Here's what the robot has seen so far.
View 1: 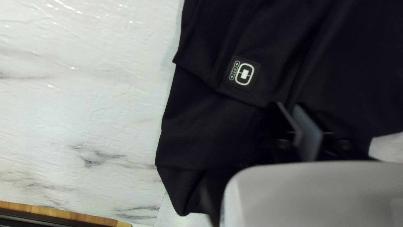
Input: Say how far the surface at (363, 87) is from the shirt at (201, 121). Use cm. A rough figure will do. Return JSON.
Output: {"value_cm": 14}
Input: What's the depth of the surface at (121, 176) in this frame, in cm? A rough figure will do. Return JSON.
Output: {"value_cm": 22}
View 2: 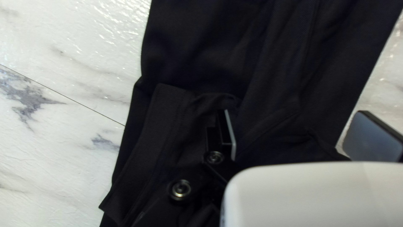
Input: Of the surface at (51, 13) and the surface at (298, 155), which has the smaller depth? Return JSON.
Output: {"value": "surface at (298, 155)"}
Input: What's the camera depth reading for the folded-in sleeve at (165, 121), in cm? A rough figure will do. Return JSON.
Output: {"value_cm": 21}
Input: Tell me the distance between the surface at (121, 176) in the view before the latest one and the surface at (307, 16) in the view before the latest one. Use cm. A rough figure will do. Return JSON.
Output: {"value_cm": 21}
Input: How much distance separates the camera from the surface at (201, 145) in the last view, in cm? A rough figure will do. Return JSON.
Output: {"value_cm": 21}
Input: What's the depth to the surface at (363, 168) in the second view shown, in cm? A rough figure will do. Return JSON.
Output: {"value_cm": 8}
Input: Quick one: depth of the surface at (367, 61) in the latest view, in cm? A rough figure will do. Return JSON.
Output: {"value_cm": 18}
